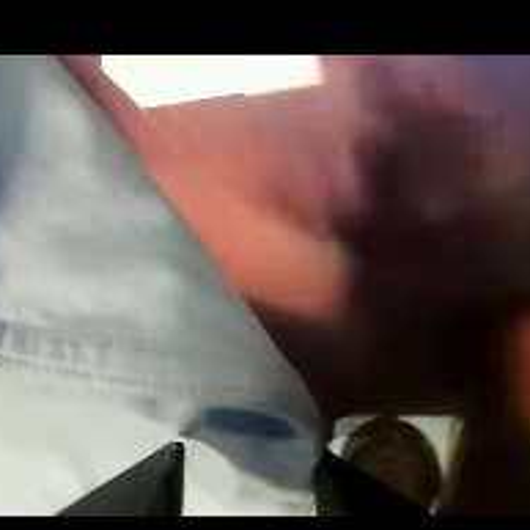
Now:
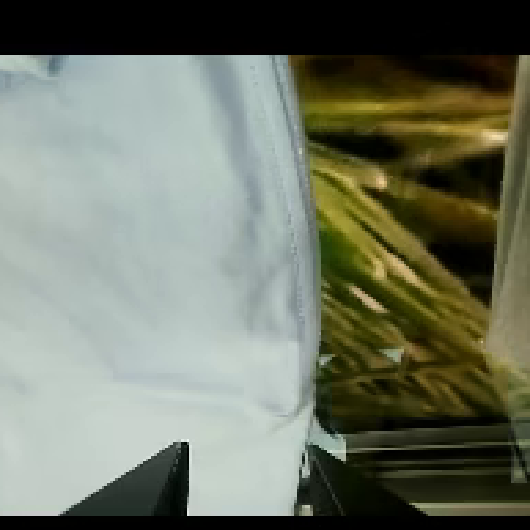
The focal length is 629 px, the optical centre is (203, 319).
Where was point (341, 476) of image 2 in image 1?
on the gripper
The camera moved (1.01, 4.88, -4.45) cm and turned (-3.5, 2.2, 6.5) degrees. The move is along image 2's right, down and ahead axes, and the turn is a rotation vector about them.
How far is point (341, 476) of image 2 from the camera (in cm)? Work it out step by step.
In image 1: it moves with the camera, so can't triangulate
Depth by eye ≈ 16.2 cm
